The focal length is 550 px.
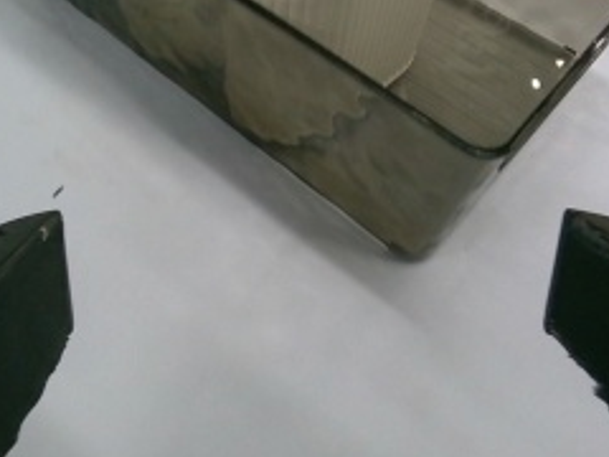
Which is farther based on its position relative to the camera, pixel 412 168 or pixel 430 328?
pixel 430 328

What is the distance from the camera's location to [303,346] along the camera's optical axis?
0.660 ft

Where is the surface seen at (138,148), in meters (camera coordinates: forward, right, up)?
(0.233, -0.072, 0.035)

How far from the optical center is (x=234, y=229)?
0.721 feet

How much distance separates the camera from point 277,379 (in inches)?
7.68

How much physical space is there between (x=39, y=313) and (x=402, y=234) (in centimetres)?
14.8

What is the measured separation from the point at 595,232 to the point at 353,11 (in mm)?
130

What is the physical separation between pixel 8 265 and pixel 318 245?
0.154 meters

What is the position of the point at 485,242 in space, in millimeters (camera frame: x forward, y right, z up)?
(228, 72, -5)

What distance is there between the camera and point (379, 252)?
0.221 m

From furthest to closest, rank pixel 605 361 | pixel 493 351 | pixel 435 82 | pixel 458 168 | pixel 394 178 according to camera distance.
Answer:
pixel 435 82, pixel 493 351, pixel 394 178, pixel 458 168, pixel 605 361

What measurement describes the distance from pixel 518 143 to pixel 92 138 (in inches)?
6.74

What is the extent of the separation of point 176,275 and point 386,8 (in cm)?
12.7

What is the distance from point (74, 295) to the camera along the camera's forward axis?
20.1 centimetres

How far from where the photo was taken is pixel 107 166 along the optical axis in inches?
8.98

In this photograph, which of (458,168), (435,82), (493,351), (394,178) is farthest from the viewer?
(435,82)

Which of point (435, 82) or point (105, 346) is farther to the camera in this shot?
point (435, 82)

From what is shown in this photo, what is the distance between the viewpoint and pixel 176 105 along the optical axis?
9.65 inches

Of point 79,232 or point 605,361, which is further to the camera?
point 79,232

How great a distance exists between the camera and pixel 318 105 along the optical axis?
0.184m

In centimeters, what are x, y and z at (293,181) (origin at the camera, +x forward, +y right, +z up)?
(23.2, -0.5, 2.0)

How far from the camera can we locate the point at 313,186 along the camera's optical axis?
225mm

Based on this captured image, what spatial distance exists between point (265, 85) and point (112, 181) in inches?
3.10
